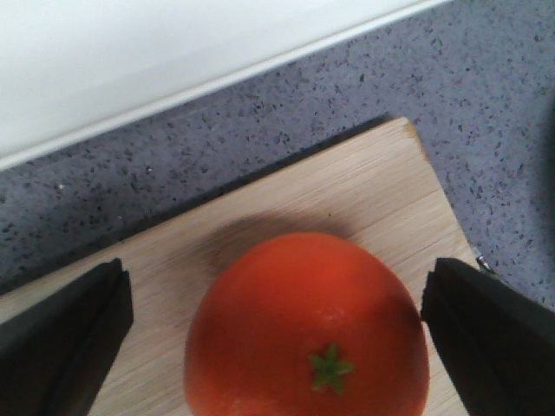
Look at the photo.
Input: Verify: pixel column 110, row 306 has smaller depth from the camera than pixel column 376, row 52.
Output: Yes.
Input: Camera-to-pixel column 328, row 148 range in mm? Reply in plain English.
Output: Looks like 171 mm.
Input: What's the distance from my viewpoint to pixel column 343, row 308 in mm? Reply in plain English.
Output: Roughly 104 mm.
Input: Of the two, pixel column 14, row 73 and pixel column 464, row 336, which is closest to the camera? Reply in plain English.
Output: It's pixel column 464, row 336.
